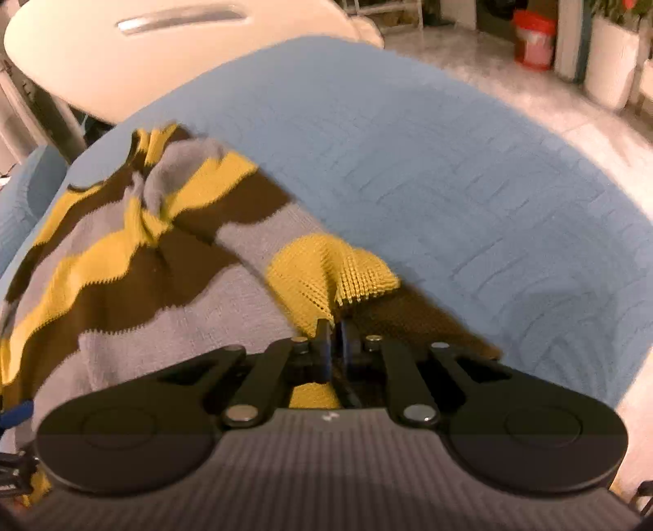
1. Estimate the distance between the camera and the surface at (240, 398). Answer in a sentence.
Along the camera's viewing axis, the surface at (240, 398) is 2.4 inches out.
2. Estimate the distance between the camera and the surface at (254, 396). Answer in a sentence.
Along the camera's viewing axis, the surface at (254, 396) is 2.5 inches out.
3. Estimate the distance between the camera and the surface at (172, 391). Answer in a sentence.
Along the camera's viewing axis, the surface at (172, 391) is 2.3 inches out.
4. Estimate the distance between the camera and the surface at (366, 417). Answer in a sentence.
Along the camera's viewing axis, the surface at (366, 417) is 2.2 inches out.
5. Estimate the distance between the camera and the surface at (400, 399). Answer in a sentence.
Along the camera's viewing axis, the surface at (400, 399) is 2.4 inches out.
